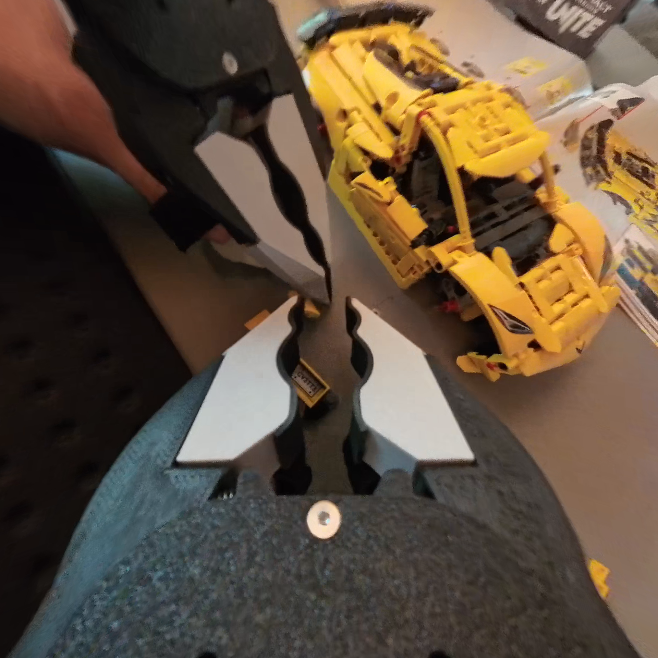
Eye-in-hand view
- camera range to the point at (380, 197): 16 centimeters
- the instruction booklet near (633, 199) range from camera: 25 centimeters
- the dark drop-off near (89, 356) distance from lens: 13 centimeters
